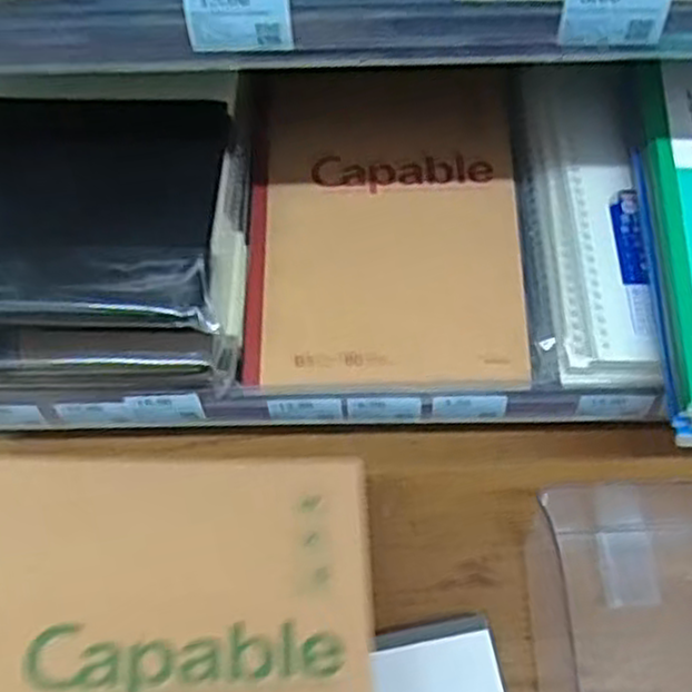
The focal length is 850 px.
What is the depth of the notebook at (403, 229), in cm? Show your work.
Opposite edges: (386, 71), (386, 386)
Real size ≈ 20.8 cm
Apparent size = 386 - 71 = 315 px
Distance = focal length · real size / apparent size = 850 · 20.8 / 315 = 56.1 cm
